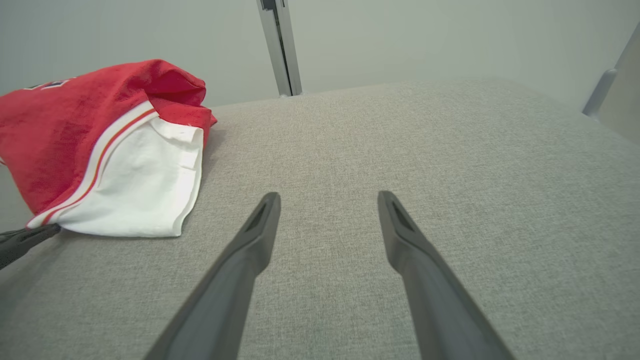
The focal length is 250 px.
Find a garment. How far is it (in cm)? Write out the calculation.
Location: (105, 129)
Opposite edges: (108, 67), (108, 234)
Size in pixels = 234 − 67 = 167 px
Physical size ≈ 15.7 cm
Distance = focal length × physical size / size in pixels = 250 × 15.7 / 167 = 23.5 cm
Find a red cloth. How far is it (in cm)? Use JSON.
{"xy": [58, 114], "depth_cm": 21.0}
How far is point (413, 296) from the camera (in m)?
0.072
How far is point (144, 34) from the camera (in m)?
0.657
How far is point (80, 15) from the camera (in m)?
0.614
